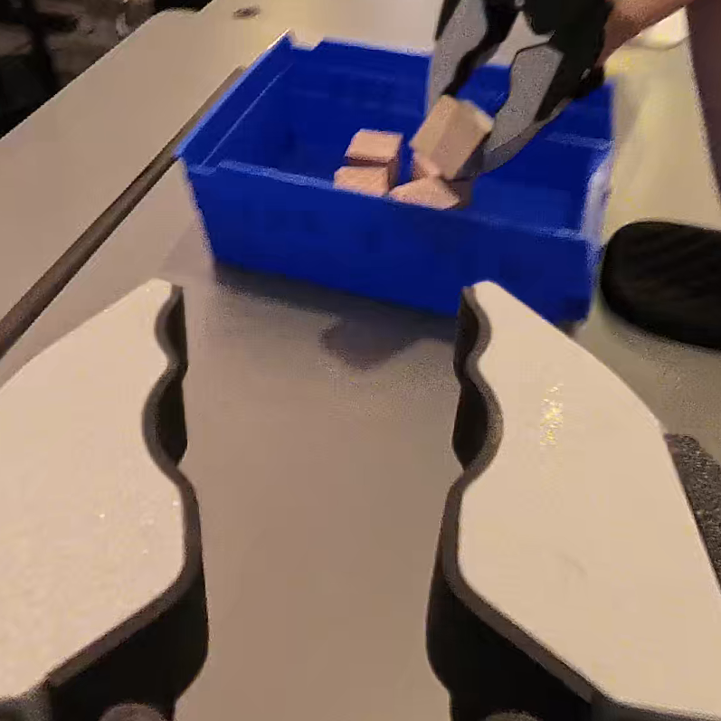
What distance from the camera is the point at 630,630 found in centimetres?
7.1

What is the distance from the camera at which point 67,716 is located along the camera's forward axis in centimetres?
6.4

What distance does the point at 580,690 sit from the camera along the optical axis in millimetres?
65

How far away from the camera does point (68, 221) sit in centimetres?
60.2

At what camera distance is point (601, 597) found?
0.240 ft

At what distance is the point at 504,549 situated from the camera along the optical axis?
7.8cm

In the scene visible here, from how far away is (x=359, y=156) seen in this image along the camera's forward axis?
0.605 metres
